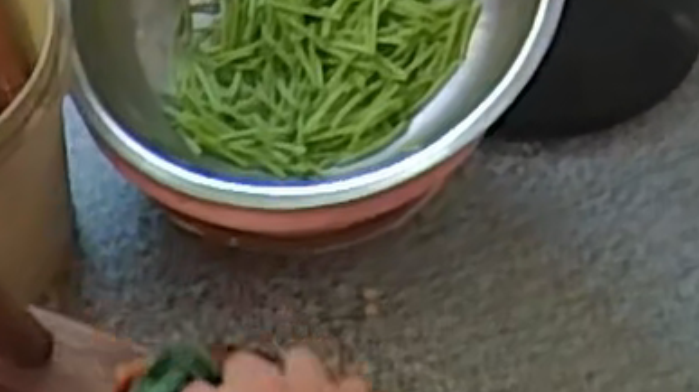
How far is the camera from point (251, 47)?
3.178ft

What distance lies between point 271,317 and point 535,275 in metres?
0.215

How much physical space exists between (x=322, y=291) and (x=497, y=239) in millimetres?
152

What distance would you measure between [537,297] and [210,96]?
0.306 m

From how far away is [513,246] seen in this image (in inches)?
40.83

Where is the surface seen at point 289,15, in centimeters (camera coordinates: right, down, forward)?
(-4.6, -14.1, 96.6)

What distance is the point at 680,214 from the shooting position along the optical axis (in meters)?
1.064

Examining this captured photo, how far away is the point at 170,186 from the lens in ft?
2.831

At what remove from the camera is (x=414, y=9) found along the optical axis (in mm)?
959

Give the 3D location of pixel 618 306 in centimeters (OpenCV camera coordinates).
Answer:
(21.3, 8.6, 101.8)

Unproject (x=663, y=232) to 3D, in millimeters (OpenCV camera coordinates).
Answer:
(258, 29, 1053)

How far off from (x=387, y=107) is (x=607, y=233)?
23.8 cm

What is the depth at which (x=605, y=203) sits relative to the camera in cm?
106.6

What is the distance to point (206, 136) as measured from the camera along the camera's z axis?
94.3 cm

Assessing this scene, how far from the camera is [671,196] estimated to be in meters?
1.075

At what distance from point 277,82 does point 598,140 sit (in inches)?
12.43

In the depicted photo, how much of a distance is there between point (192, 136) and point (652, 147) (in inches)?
16.29

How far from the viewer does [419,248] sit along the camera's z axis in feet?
3.399
